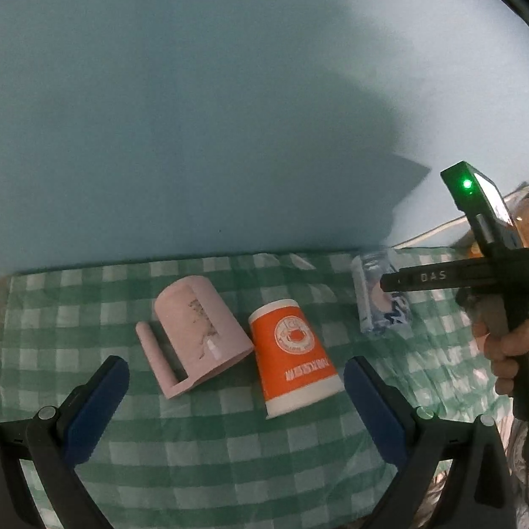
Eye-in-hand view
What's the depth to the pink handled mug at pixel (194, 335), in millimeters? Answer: 229
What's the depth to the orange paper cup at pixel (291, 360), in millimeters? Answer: 223
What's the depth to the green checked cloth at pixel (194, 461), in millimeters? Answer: 234
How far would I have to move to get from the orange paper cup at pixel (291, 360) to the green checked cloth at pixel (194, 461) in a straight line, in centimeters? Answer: 16.1
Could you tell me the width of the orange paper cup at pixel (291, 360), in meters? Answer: 0.065
